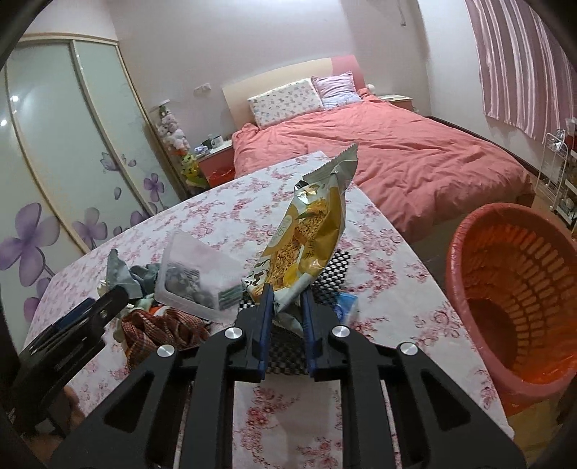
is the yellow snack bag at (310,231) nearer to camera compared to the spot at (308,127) Yes
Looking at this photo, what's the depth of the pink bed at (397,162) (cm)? Maybe 83.4 cm.
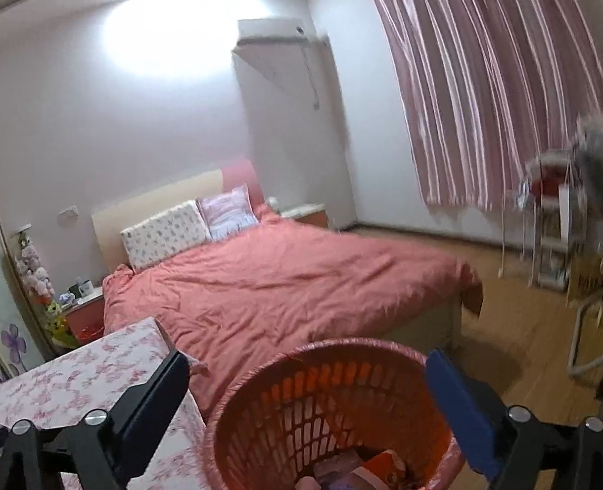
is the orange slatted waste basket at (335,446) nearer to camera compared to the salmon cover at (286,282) Yes
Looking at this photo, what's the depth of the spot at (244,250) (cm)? Maybe 188.4 cm.
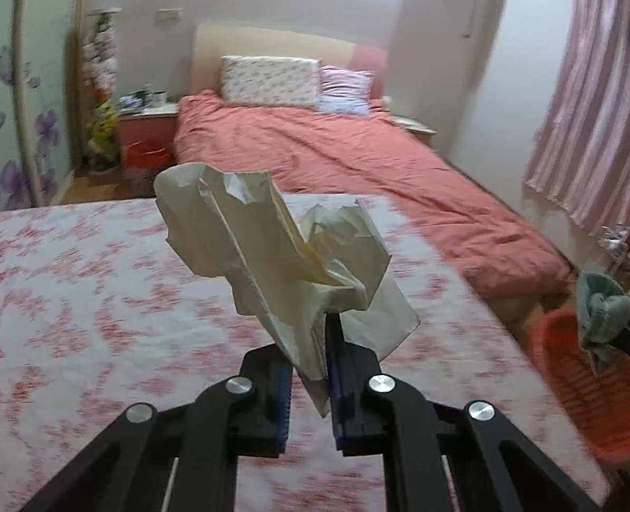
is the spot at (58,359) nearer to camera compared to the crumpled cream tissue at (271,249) No
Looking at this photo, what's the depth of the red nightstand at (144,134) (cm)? Maybe 167.1 cm.
